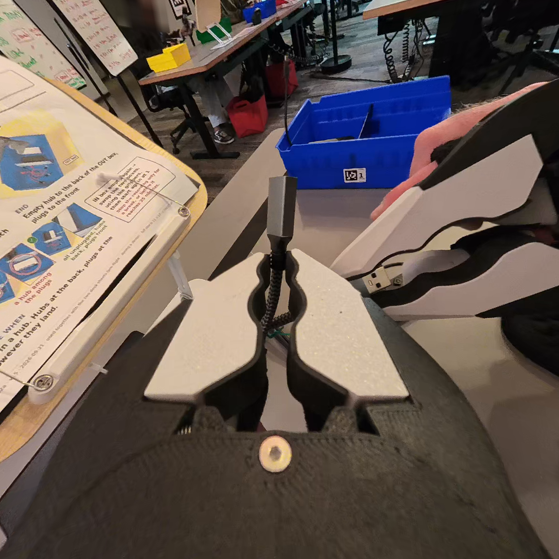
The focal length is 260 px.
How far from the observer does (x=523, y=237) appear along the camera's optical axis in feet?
0.377

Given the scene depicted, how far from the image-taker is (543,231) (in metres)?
0.123

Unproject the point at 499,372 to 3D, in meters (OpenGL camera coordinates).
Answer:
(0.229, -0.096, -0.273)

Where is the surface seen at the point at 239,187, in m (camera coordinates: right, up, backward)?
(-0.098, 0.229, -0.632)

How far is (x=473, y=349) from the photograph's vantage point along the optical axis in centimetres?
29.1

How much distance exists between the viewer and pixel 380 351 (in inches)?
2.93

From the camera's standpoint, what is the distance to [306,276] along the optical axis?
105mm

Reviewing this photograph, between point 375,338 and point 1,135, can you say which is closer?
point 375,338

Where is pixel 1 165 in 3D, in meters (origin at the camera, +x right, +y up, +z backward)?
(-0.254, 0.105, -0.232)

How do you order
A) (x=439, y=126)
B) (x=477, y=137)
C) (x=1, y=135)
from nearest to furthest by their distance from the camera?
(x=477, y=137)
(x=439, y=126)
(x=1, y=135)

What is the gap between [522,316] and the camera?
0.923ft

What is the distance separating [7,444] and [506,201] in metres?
0.331

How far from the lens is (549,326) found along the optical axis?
0.268 meters

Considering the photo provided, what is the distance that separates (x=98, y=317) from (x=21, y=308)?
0.058 meters

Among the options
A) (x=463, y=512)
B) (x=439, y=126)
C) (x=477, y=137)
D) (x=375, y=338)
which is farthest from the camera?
(x=439, y=126)

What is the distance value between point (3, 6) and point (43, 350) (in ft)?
4.803

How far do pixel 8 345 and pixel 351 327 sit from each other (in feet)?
0.840

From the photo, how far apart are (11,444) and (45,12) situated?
7.769 meters

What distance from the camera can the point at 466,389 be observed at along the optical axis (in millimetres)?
271

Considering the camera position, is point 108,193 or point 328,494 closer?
point 328,494

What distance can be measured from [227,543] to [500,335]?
1.183 feet

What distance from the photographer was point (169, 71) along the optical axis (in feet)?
6.433

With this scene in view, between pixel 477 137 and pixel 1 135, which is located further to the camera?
pixel 1 135
